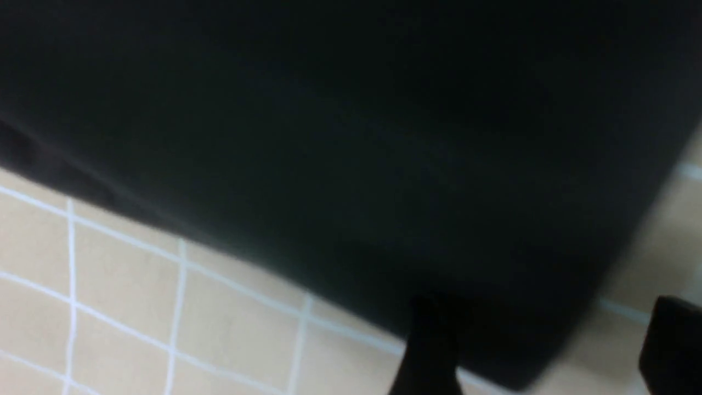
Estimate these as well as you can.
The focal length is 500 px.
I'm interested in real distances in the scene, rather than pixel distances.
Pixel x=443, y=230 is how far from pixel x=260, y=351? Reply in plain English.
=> That's roughly 8.0 cm.
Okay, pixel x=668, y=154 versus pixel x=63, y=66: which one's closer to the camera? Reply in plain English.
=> Pixel x=668, y=154, it seems.
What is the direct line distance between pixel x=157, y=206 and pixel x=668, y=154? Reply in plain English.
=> My estimate is 14.3 cm.
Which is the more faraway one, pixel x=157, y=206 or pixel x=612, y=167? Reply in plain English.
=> Pixel x=157, y=206 is the more distant one.
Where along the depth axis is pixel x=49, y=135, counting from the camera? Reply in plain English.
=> I'd say 16.4 cm.
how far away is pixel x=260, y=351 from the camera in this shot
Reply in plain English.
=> That's 16.9 cm.
